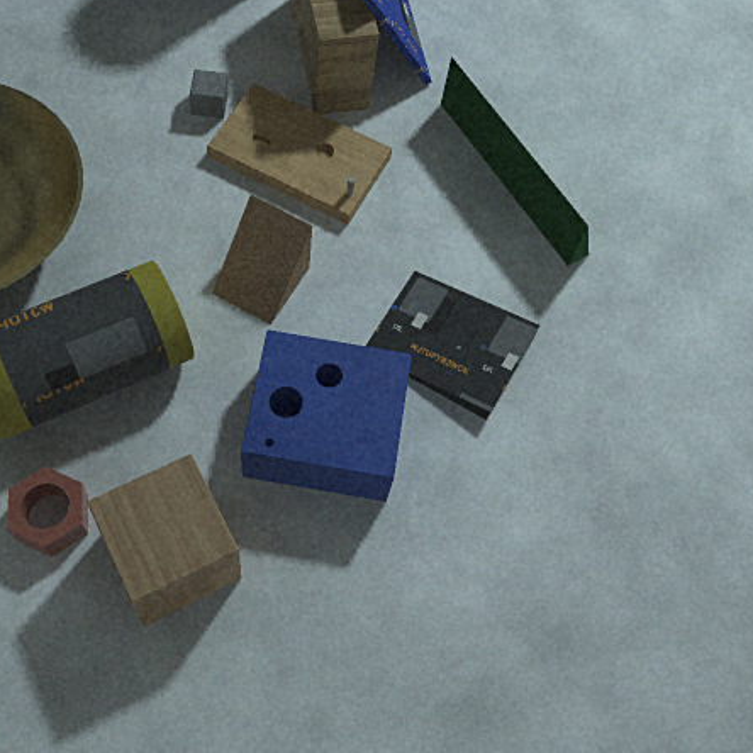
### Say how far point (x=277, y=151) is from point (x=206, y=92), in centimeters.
6

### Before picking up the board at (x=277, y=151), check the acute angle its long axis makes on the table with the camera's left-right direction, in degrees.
27

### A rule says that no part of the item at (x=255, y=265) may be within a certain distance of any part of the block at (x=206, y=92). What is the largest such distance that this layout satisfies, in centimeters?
9

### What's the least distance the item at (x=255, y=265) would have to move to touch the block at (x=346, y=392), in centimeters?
2

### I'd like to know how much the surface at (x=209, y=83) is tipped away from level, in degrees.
0

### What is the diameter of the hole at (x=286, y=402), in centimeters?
2

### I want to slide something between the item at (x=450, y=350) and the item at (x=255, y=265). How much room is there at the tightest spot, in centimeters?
6

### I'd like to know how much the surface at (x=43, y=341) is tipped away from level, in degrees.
7

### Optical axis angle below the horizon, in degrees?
65

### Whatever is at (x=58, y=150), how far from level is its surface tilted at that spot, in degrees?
54

